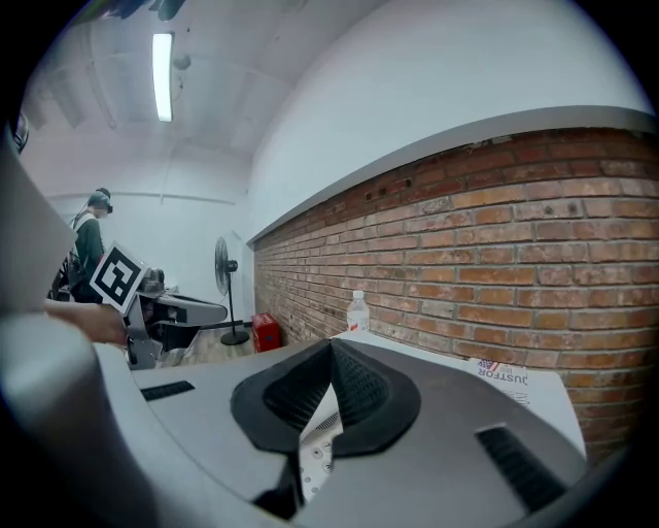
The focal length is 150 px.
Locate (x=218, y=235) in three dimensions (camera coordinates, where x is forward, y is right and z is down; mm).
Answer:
(2217, -1833, -457)

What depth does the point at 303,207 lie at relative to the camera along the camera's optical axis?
3.255 ft

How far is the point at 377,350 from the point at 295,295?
3.979 ft

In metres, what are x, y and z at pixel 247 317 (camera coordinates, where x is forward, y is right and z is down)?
(2.416, -1.424, 0.923)

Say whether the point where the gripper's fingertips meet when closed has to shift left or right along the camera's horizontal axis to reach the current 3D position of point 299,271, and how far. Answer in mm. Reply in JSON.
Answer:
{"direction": "left", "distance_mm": 236}

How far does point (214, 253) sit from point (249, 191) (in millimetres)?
1207

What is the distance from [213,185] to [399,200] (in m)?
2.962

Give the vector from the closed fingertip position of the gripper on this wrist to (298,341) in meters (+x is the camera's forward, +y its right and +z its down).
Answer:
(1.103, -0.264, 0.604)

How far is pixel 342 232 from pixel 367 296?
0.358m

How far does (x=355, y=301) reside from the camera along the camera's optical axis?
1.537 feet

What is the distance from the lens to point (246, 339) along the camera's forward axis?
190.3 centimetres

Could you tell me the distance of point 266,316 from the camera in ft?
4.900

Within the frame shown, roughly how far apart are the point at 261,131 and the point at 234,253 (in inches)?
82.12

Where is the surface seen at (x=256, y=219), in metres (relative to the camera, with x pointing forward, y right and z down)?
(1.777, -0.907, -0.547)

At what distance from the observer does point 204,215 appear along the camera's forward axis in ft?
6.763

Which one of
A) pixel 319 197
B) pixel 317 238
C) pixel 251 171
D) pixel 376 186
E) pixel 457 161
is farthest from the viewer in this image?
pixel 251 171

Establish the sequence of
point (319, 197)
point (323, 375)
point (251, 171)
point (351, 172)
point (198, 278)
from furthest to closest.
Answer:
point (251, 171)
point (198, 278)
point (319, 197)
point (351, 172)
point (323, 375)

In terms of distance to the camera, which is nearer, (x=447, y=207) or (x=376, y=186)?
(x=447, y=207)

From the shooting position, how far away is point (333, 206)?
88.3cm

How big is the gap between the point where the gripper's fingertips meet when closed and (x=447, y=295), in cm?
50.8

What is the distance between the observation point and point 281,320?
149.4 cm

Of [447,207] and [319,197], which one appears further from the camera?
[319,197]

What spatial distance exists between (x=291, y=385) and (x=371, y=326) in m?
0.666

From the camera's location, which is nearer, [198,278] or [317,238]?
[317,238]

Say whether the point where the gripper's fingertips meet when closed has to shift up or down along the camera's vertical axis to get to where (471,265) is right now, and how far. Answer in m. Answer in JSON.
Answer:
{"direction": "up", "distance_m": 0.047}

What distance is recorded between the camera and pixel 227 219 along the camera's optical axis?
2301 millimetres

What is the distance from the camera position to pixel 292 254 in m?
1.286
